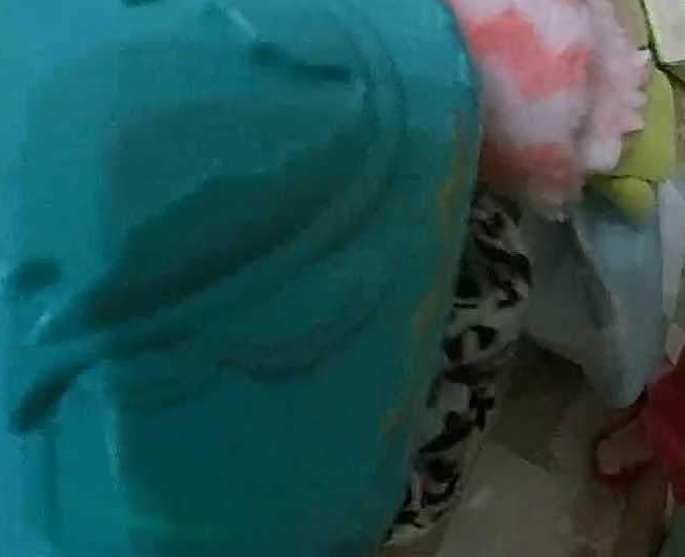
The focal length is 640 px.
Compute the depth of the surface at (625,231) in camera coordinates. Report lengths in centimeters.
15.8 cm
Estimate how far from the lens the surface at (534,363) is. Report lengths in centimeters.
18.4 cm
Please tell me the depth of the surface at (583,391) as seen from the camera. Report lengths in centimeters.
18.9 cm
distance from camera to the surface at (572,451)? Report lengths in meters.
0.185 m
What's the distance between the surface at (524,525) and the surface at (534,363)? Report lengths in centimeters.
4.8 cm
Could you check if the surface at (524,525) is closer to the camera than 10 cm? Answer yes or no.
no
